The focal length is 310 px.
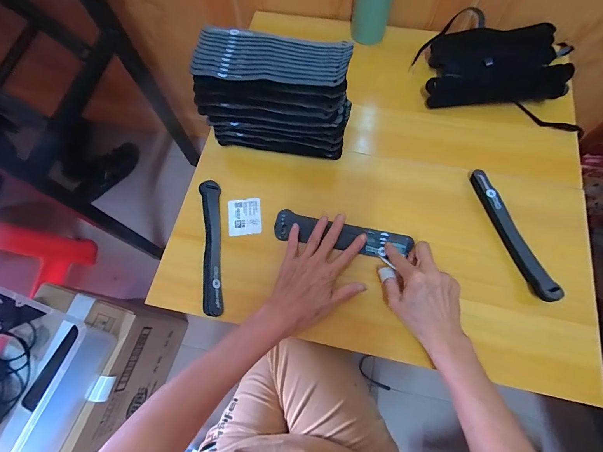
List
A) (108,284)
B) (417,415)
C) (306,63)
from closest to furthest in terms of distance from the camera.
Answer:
1. (306,63)
2. (417,415)
3. (108,284)

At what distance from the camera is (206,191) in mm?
466

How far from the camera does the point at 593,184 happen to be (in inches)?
32.24

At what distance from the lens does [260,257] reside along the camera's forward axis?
479 millimetres

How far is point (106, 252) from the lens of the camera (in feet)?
3.165

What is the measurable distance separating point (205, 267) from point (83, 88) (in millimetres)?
487

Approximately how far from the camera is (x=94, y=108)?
1.068m

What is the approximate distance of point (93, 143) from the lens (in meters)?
1.113

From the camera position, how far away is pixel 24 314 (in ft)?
2.150

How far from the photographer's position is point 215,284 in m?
0.430

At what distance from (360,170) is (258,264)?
0.775 ft

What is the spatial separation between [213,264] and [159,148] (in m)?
0.894

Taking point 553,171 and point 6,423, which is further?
point 6,423

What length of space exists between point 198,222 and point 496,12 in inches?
25.69

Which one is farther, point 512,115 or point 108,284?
point 108,284

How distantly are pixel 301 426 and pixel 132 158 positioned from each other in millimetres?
1243

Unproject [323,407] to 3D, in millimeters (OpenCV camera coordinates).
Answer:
(30, 248, 423)

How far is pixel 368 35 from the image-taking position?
578 mm

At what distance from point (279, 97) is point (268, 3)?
0.397 metres

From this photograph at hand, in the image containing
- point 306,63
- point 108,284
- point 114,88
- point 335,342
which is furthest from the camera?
point 114,88

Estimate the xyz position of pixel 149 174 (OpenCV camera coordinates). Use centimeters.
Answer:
(-56.1, -18.9, 113.5)

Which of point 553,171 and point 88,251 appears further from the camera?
point 88,251

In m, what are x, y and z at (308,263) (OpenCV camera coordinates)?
(0.009, 0.049, 0.405)
